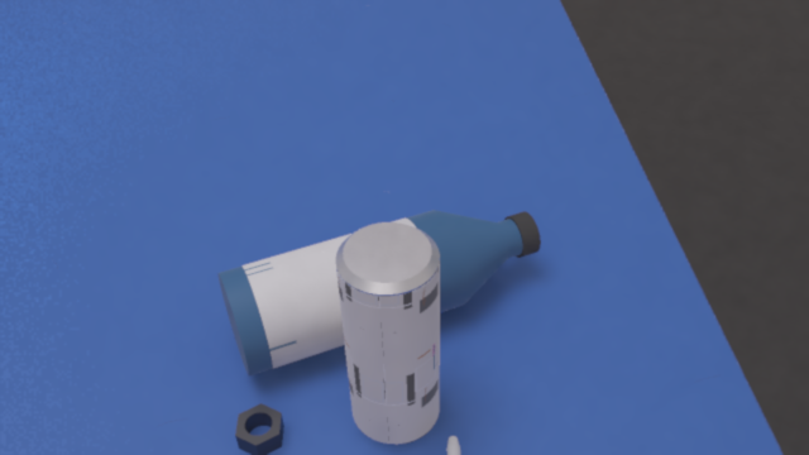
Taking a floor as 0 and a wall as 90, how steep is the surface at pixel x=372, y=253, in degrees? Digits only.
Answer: 0
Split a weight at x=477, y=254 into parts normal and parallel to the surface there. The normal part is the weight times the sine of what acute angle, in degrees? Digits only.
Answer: 33
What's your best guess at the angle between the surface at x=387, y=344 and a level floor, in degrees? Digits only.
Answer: 90
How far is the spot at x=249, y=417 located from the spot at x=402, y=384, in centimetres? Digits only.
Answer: 10
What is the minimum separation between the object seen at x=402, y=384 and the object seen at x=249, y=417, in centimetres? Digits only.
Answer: 4
